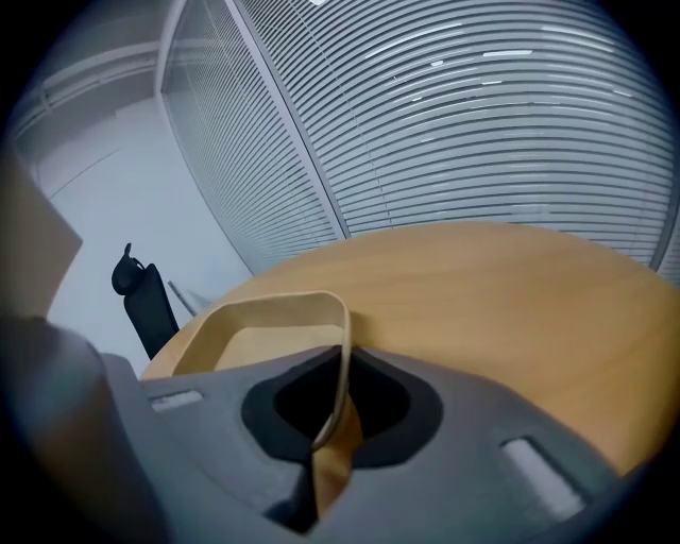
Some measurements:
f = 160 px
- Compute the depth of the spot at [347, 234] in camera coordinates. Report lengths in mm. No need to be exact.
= 541
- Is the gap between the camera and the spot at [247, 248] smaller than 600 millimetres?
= no
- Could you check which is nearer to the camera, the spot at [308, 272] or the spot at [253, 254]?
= spot at [308, 272]
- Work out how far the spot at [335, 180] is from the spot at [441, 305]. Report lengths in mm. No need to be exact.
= 442
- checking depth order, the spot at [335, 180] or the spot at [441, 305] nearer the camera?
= spot at [441, 305]
